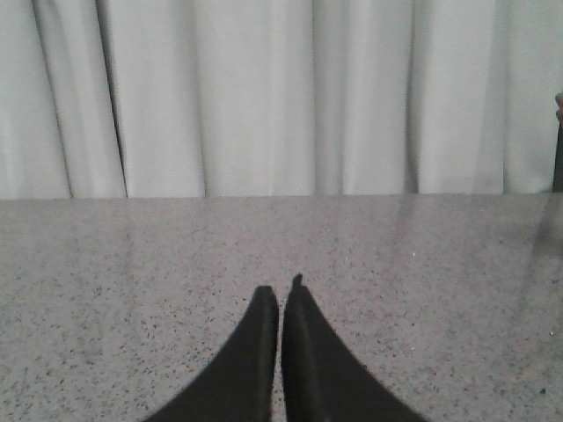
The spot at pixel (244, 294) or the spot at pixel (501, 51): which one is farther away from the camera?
spot at pixel (501, 51)
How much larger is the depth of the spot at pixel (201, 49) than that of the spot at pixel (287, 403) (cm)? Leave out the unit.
49.4
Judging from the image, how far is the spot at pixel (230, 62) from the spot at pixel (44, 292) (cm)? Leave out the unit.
36.2
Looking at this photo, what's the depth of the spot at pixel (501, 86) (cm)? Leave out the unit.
60.0
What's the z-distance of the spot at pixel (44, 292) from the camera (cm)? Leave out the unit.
37.1
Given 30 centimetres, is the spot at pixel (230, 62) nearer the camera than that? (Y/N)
N
